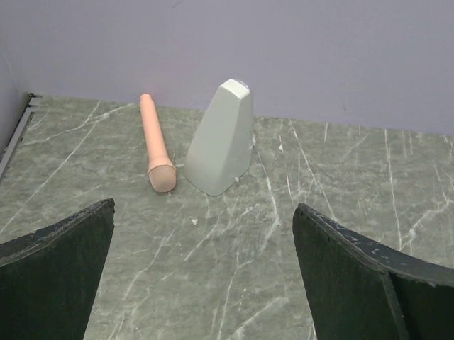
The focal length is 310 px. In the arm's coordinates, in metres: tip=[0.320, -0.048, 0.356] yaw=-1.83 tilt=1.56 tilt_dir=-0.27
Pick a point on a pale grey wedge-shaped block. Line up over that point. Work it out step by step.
Pale grey wedge-shaped block: pixel (219, 154)
Going straight down, the gripper lands at: (169, 337)
Offset right in the picture ~ 0.049 m
Offset up in the picture ~ 0.245 m
Picture right, in the arm's axes = (cos(yaw), sin(yaw)) = (cos(-1.83), sin(-1.83)) = (-0.256, -0.967)
Picture up, in the arm's axes = (-sin(yaw), cos(yaw)) = (0.967, -0.256)
Move = offset right * picture right + offset up * picture up = 0.049 * (-0.256, -0.967) + 0.245 * (0.967, -0.256) = (0.224, -0.110) m
Target = tip + move = (0.320, -0.048) + (0.224, -0.110) = (0.544, -0.158) m
Distance to move = sqrt(0.224**2 + (-0.110)**2) = 0.250 m
Already lined up (within 0.02 m)? 0.250 >= 0.02, so no
